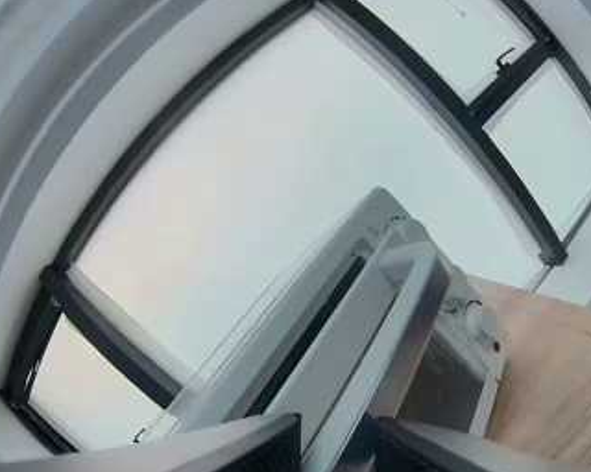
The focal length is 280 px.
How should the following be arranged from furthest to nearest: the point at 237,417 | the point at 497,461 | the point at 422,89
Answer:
the point at 422,89, the point at 237,417, the point at 497,461

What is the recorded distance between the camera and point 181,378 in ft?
3.566

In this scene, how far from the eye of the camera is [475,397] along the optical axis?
0.746 ft

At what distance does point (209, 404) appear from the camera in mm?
144

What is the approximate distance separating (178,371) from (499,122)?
71.75 inches

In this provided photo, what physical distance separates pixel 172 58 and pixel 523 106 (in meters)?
1.516

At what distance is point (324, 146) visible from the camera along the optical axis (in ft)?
3.613

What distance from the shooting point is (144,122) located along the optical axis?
1.054m

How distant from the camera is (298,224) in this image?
3.596ft

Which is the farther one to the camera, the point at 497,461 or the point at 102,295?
the point at 102,295

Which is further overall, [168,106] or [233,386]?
[168,106]

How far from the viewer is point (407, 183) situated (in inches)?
42.83

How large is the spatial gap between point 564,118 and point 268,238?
164.4cm

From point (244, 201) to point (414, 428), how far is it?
107.5 centimetres

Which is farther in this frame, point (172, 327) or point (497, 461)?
point (172, 327)

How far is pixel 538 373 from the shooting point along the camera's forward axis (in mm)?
215

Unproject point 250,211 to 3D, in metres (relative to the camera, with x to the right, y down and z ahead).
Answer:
(-0.177, -0.099, 1.103)

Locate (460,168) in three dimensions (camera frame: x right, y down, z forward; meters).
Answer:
(0.704, -0.314, 1.081)

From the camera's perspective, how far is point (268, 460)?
0.071m

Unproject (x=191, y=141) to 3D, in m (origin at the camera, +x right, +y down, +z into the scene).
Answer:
(-0.423, -0.388, 1.113)

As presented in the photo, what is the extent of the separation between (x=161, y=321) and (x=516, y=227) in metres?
1.647

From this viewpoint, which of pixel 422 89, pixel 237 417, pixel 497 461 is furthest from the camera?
pixel 422 89

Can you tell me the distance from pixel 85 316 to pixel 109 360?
0.705 ft
